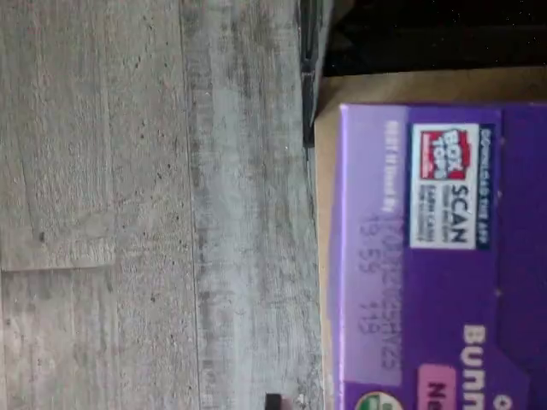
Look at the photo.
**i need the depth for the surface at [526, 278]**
approximately 10 cm

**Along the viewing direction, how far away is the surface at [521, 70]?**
approximately 30 cm

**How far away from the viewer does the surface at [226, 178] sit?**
approximately 38 cm

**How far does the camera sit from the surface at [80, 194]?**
approximately 38 cm

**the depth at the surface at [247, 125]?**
approximately 38 cm

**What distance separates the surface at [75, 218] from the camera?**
approximately 38 cm

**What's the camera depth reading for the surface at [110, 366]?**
approximately 38 cm

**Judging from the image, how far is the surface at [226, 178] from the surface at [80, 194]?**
approximately 11 cm

